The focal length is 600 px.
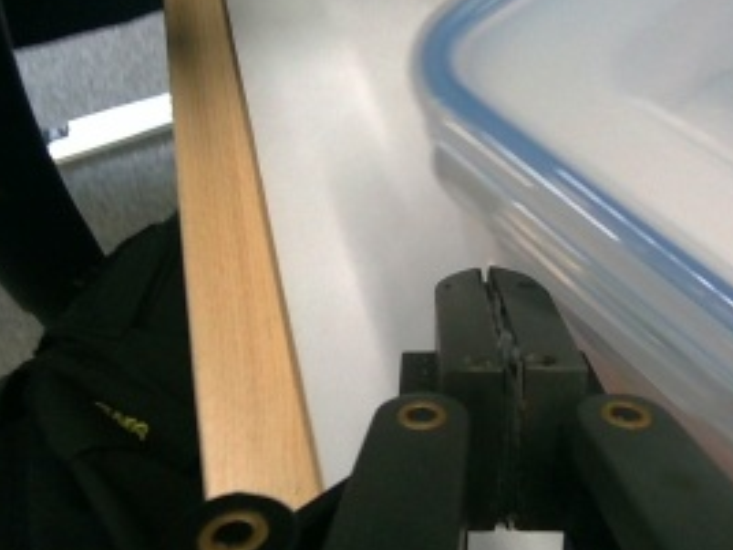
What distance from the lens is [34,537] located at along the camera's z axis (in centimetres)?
20.1

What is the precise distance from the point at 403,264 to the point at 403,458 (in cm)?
9.7

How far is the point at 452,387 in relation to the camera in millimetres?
77

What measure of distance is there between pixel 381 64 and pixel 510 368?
14.4 cm

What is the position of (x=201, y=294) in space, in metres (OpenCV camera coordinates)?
(-0.049, 0.006, 0.187)

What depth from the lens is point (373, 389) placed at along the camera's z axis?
136mm

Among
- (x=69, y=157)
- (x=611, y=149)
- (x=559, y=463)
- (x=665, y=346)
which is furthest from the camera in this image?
(x=69, y=157)

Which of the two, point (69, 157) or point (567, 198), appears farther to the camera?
point (69, 157)

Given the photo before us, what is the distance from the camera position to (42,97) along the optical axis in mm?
1417

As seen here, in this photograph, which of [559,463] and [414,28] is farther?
[414,28]

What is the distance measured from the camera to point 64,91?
142.0 centimetres

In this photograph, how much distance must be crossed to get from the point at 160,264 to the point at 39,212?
0.352 ft

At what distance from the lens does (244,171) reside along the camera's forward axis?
20.3cm

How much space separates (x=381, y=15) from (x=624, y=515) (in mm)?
193

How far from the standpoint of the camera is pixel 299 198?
17.9 cm

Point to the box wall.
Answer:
(731, 231)

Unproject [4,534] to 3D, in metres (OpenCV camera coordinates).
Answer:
(-0.116, 0.084, 0.204)

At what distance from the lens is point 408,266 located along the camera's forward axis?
0.155 meters
